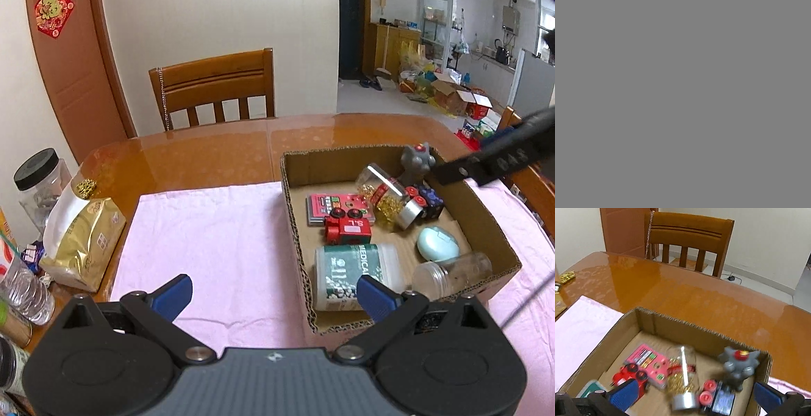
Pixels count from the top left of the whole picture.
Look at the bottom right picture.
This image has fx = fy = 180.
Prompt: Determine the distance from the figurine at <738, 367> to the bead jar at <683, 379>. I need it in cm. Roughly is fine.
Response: 8 cm

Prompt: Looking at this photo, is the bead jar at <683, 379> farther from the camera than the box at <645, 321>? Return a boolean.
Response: false

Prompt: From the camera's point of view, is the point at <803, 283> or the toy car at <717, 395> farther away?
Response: the point at <803, 283>

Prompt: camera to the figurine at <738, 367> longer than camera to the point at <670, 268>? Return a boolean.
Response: false

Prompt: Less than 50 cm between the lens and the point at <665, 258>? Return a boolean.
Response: false

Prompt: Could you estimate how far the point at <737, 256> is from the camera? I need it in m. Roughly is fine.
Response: 1.94 m

